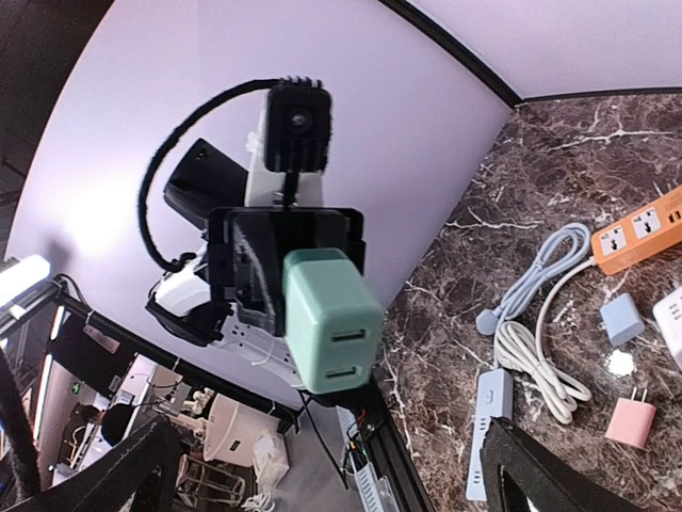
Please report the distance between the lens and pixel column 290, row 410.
93.4 centimeters
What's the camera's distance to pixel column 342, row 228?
20.7 centimeters
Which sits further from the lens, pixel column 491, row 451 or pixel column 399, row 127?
pixel column 399, row 127
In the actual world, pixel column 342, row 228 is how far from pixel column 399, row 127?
65.2 centimeters
